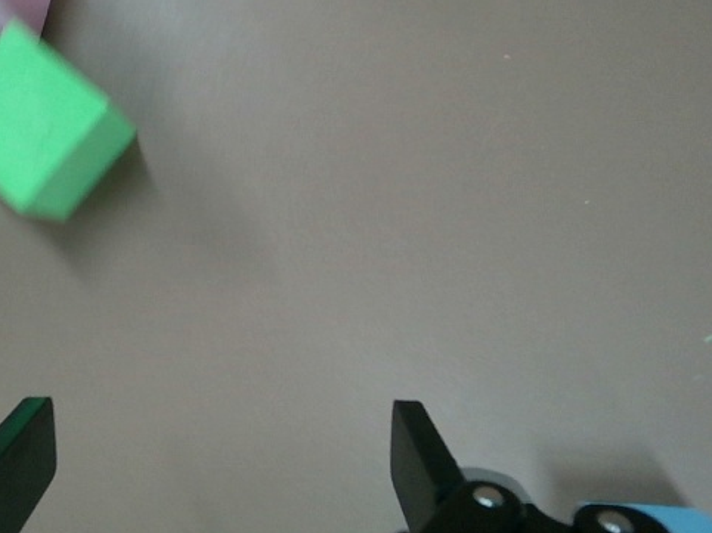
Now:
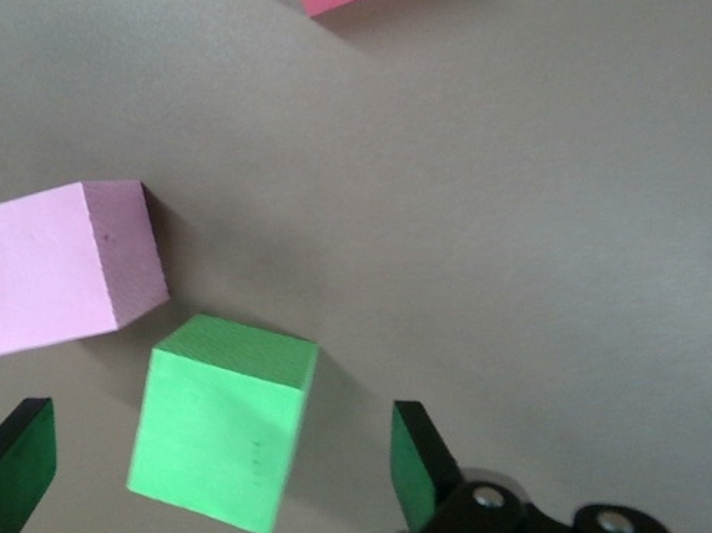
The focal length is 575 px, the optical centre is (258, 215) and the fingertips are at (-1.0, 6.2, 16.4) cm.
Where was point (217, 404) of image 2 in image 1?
[35, 90]
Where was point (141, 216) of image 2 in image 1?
out of view
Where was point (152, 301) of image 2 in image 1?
[27, 18]
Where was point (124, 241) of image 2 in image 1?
out of view
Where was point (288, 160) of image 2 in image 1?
out of view
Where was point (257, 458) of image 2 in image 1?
[44, 143]
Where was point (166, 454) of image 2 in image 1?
out of view
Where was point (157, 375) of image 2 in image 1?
[0, 48]
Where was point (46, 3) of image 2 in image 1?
out of view
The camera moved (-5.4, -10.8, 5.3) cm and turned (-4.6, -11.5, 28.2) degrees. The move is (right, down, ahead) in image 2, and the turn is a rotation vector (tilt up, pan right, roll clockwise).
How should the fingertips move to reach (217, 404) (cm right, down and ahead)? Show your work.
In image 1: (35, 90)
Lens distortion: small
With the camera's turn undone = (35, 90) rotated by (4.6, 11.5, -28.2) degrees = (113, 140)
Parallax in y = 140 - 404 = -264 px
Pixels from centre = 140 - 215 = -75 px
Depth = (focal length × move down - pixels from centre × move ahead) / parallax = (575 × (-10.8) - (-75) × 5.3) / (-264) = (-6210 - (-397.5)) / (-264) = -5812.5 / (-264) = 22.0 cm
Right of the camera = (x - centre x) × depth / focal length = (217 - 258) × 22.0 / 575 = -1.6 cm
Down from the camera = (y - centre y) × depth / focal length = (404 - 215) × 22.0 / 575 = 7.2 cm
Offset = (right, down, depth) - fingertips = (-1.6, 7.2, 22.0) - (-1.0, 6.2, 16.4) = (-0.6, 1.0, 5.6) cm
Between the fingers? no
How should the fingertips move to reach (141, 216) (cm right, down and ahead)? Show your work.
In image 1: out of view, so can't triangulate
Depth ≈ 27.1 cm
Right of the camera = (x - centre x) × depth / focal length = (141 - 258) × 27.1 / 575 = -5.5 cm
Down from the camera = (y - centre y) × depth / focal length = (216 - 215) × 27.1 / 575 = 0.0 cm
Offset = (right, down, depth) - fingertips = (-5.5, 0.0, 27.1) - (-1.0, 6.2, 16.4) = (-4.5, -6.2, 10.7) cm
Between the fingers? no
